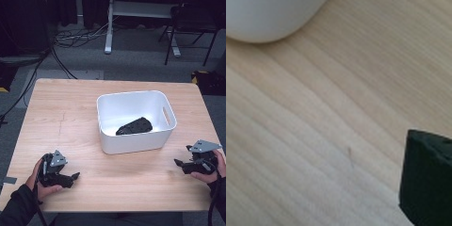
Q: In three-dimensional space, how far apart are the spot at pixel x=349, y=206 and the spot at pixel x=392, y=185?
(1) 2.4 centimetres
(2) 1.3 centimetres
A: 1
Q: What depth does the camera see the spot at pixel x=307, y=182 at?
(1) 9.0 centimetres
(2) 24.4 centimetres
(3) 14.8 centimetres
(4) 40.2 centimetres
A: 3
Q: Verify: the spot at pixel x=419, y=25 has smaller depth from the camera than the spot at pixel x=326, y=147.
(1) No
(2) Yes
A: 1
Q: Can you tell how far the spot at pixel x=392, y=185 is from the camera?
(1) 16.3 centimetres
(2) 43.2 centimetres
(3) 26.5 centimetres
A: 1
